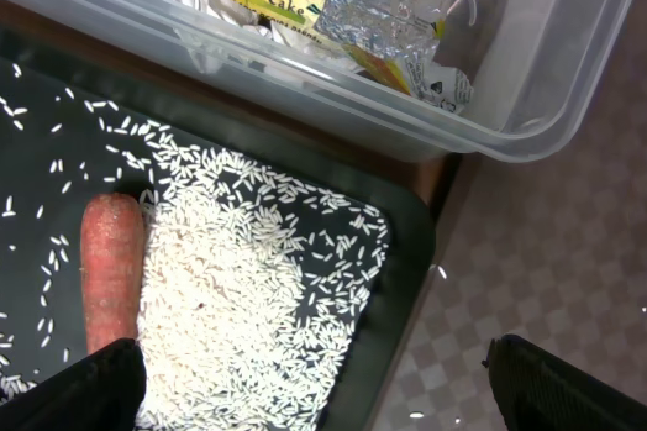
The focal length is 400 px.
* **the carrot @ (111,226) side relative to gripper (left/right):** left
